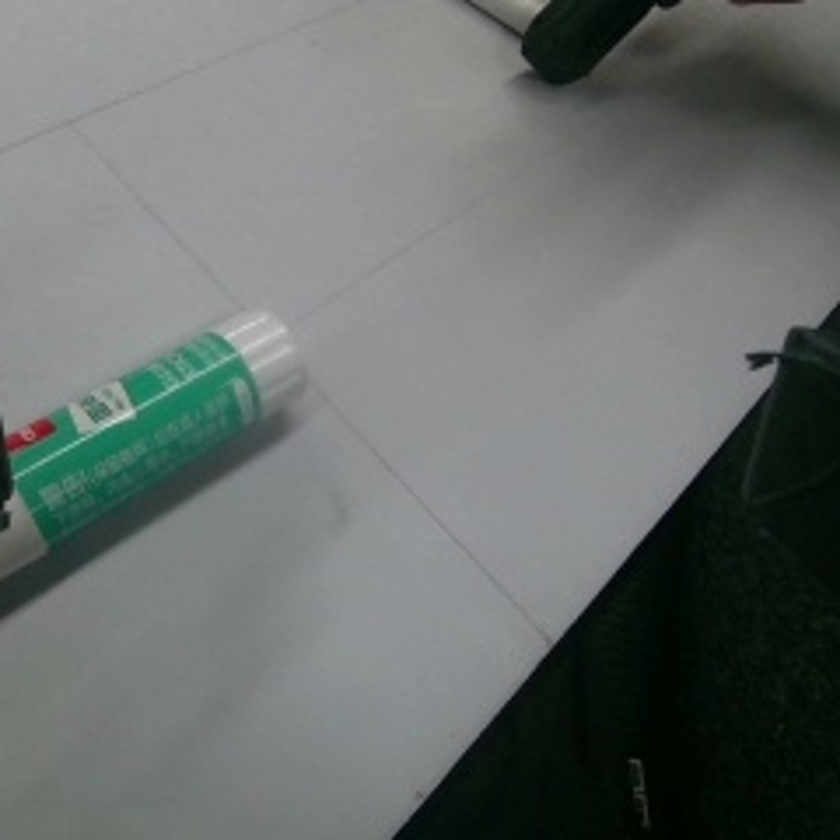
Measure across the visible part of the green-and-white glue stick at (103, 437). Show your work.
Real size ~ 2.3 cm
Opposite edges: (79, 399), (137, 491)
Apparent size = sqrt((137 - 79)**2 + (491 - 399)**2) = 109 px
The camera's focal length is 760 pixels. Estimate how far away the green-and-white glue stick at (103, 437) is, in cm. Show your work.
Depth = focal length * real size / apparent size = 760 * 2.3 / 109 = 16.0 cm
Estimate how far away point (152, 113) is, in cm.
23.3
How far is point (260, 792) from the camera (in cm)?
15.7
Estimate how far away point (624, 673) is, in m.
0.244
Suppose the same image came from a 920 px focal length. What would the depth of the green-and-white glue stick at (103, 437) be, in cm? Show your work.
Depth = focal length * real size / apparent size = 920 * 2.3 / 109 = 19.4 cm
